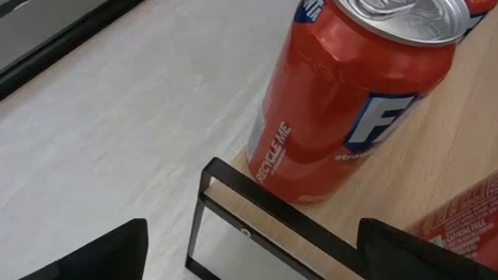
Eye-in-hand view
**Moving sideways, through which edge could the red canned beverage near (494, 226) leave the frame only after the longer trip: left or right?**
Left

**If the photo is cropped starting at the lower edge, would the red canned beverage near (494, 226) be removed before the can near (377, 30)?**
Yes

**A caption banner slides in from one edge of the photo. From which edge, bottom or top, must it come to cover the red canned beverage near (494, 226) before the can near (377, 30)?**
Bottom

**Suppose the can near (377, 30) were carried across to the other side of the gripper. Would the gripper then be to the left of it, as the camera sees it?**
No

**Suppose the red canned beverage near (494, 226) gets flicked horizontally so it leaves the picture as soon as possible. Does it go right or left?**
Right

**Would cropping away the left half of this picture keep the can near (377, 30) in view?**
Yes

